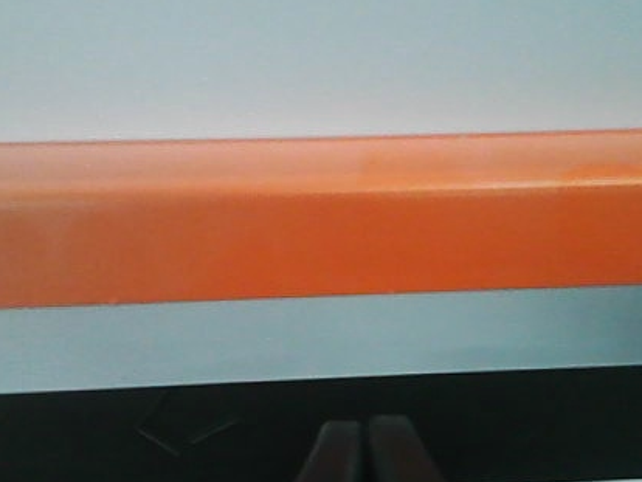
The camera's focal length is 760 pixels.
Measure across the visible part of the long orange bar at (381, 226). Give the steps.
Actual size: about 3.1 cm
Opposite edges: (379, 136), (383, 291)
Size in the image = sqrt((383 - 379)^2 + (291 - 136)^2) = 155 px
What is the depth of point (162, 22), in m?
0.14
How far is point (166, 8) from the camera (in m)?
0.14
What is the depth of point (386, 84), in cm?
15.0
